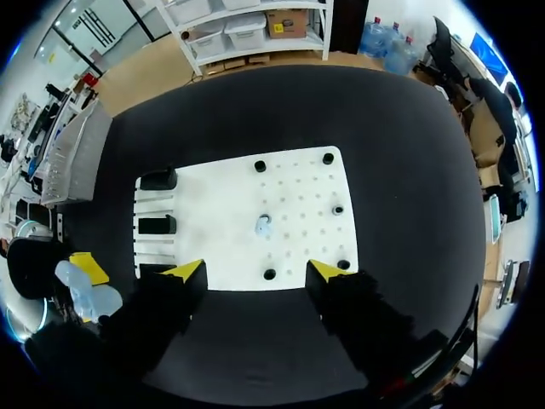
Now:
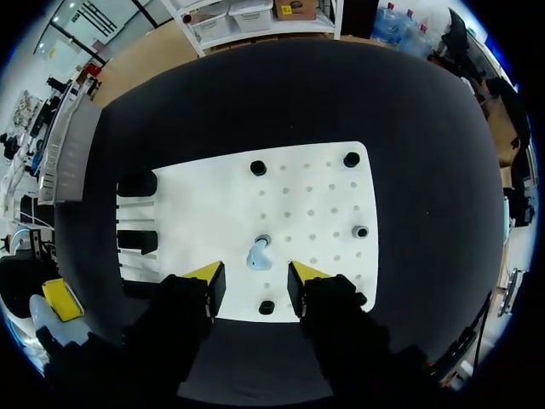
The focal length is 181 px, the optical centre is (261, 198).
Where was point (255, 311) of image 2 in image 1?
[260, 278]
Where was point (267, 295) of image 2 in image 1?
[270, 264]
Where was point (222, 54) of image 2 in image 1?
[223, 76]
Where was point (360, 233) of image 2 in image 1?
[337, 210]
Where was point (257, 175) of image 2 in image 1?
[259, 172]
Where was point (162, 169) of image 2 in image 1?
[181, 169]
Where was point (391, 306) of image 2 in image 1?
[374, 275]
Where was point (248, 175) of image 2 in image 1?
[252, 172]
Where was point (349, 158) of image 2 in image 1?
[326, 157]
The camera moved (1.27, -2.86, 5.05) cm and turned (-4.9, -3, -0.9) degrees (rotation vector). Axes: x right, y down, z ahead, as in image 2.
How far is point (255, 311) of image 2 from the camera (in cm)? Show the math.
Match in image 1: (260, 278)
Lens distortion: too large to triangulate
Depth by eye ~ 14.2 cm
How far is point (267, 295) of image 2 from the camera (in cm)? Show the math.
Match in image 1: (270, 264)
Lens distortion: too large to triangulate
Depth by eye ~ 14.2 cm
